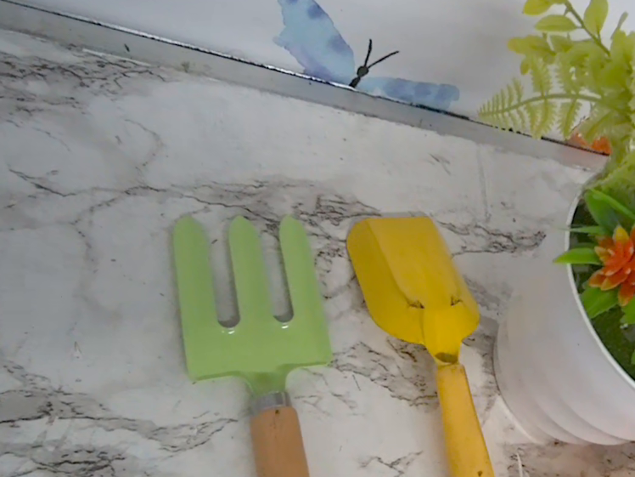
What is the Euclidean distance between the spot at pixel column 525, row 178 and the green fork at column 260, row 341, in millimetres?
I get 232 mm.

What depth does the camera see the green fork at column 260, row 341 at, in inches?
Maybe 12.2 in.

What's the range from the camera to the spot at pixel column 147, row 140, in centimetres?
Maybe 36.6 cm.

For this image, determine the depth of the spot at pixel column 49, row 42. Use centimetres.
I'd estimate 38.7 cm.

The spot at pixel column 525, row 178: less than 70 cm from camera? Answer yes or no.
yes

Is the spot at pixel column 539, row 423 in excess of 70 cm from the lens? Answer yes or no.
no

